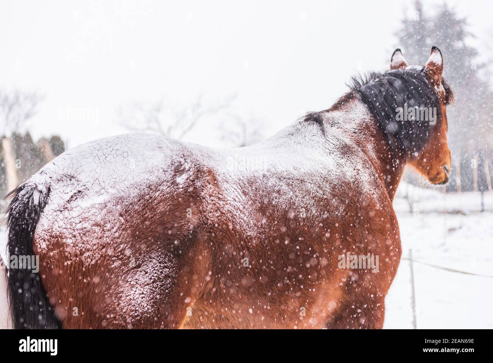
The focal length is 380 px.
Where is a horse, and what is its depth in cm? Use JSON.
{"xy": [232, 219], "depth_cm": 150.0}
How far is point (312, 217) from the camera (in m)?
1.695
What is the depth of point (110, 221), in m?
1.379
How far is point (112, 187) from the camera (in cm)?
140.5
